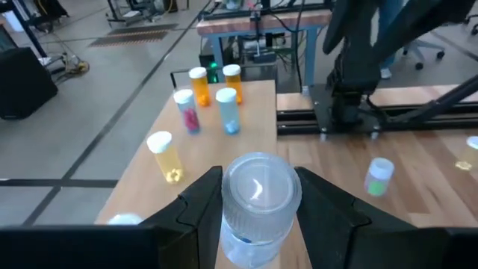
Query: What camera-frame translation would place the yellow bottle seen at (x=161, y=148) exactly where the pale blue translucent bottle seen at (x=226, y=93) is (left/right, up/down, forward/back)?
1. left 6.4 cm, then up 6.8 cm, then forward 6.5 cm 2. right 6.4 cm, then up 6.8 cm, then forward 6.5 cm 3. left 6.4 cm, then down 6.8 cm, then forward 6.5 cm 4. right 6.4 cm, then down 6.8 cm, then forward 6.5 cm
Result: 2.
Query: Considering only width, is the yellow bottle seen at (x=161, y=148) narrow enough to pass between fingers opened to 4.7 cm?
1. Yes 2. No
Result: 1.
